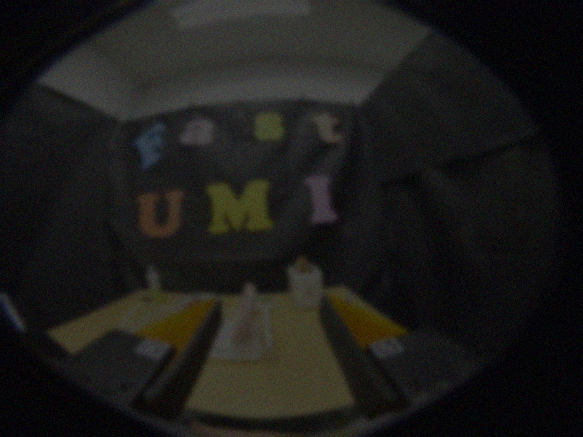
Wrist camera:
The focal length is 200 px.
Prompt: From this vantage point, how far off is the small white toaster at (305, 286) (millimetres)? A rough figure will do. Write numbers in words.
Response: Seven hundred millimetres

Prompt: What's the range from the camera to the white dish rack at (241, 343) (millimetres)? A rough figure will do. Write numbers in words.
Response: Four hundred five millimetres

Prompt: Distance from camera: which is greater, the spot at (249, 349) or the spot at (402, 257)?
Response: The spot at (402, 257)

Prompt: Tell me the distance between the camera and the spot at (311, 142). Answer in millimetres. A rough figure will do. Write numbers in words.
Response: One thousand one hundred fifty-six millimetres

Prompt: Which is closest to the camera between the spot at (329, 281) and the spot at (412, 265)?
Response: The spot at (412, 265)

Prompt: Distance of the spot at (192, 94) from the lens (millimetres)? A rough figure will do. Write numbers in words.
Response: One thousand sixty-one millimetres

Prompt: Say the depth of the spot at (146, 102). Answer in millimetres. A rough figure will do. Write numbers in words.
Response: Nine hundred eighty-three millimetres

